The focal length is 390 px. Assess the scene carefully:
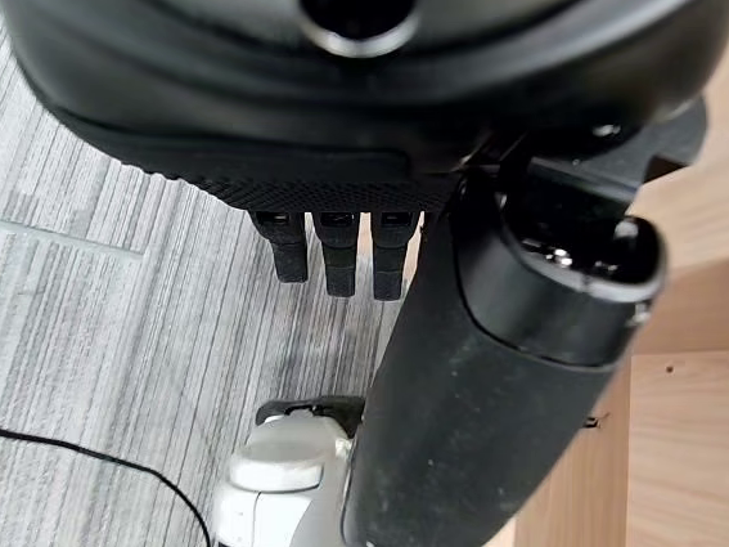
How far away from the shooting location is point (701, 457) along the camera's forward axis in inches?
22.06

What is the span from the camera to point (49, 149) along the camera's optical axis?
1.855 feet

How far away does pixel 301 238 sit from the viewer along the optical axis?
15.2cm

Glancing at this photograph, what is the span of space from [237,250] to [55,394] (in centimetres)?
30.2

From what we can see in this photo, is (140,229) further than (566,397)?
Yes

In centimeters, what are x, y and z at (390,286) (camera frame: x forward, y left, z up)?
(17.7, -1.2, -0.6)

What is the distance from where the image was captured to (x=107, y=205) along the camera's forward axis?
0.578 meters

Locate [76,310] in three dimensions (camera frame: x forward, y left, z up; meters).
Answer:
(0.546, 0.395, -0.051)

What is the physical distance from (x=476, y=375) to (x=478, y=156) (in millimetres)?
34

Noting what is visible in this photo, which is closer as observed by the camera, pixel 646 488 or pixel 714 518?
pixel 714 518

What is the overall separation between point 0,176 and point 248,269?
1.134 feet

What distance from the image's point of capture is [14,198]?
1.780 ft

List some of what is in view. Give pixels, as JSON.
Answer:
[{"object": "grey carpet", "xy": [88, 277]}]

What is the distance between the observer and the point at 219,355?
0.591m

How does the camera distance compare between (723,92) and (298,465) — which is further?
(298,465)

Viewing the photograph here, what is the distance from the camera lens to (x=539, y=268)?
2.06 inches

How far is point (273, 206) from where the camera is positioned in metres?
0.098

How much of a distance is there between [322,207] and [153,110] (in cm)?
4.8
